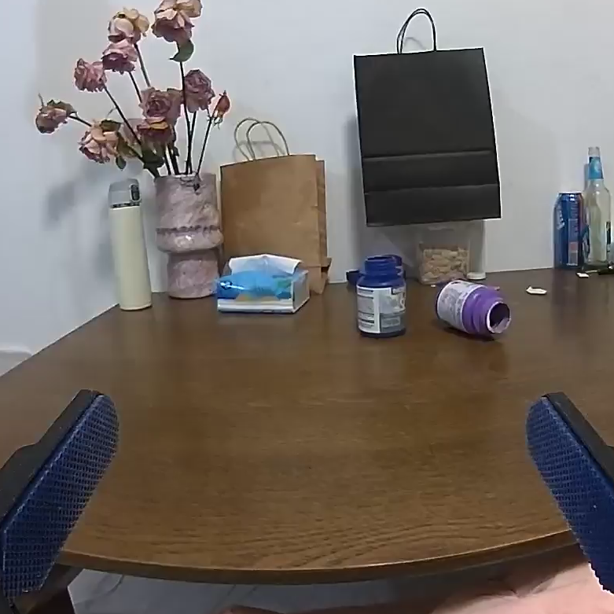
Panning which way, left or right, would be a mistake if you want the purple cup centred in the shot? Left
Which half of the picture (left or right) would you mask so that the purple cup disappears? Right
